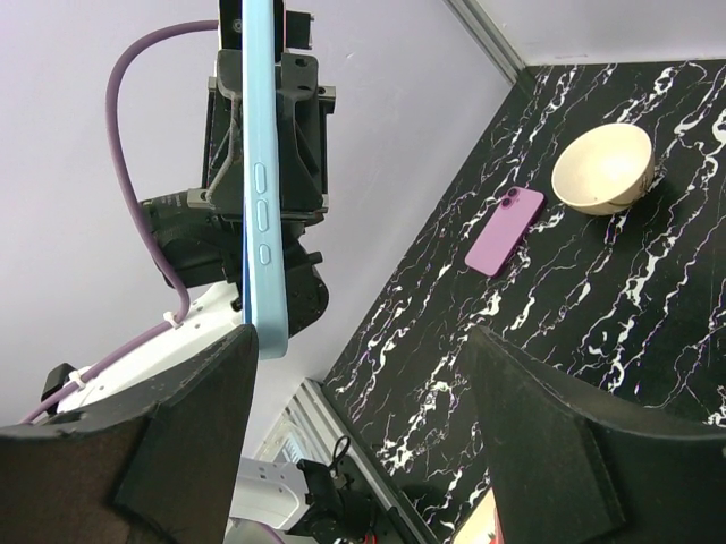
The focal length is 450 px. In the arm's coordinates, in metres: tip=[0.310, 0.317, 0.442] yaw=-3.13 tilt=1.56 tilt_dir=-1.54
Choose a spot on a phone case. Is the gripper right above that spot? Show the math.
Phone case: pixel (263, 266)
Where the gripper would land: (707, 515)
Error right in the picture ≈ -0.016 m
Error up in the picture ≈ 0.019 m
Picture right, in the arm's axes = (cos(yaw), sin(yaw)) = (cos(-3.13), sin(-3.13)) = (-1.000, -0.012)
Picture up, in the arm's axes = (-sin(yaw), cos(yaw)) = (0.012, -1.000)
Move = error right × picture right + error up × picture up = -0.016 × (-1.000, -0.012) + 0.019 × (0.012, -1.000) = (0.016, -0.019) m
New position = tip + move = (0.310, 0.317) + (0.016, -0.019) = (0.326, 0.298) m
Length of the move = √(0.016² + (-0.019)²) = 0.025 m
Lined up (within 0.02 m)? 0.025 ≥ 0.02, so no
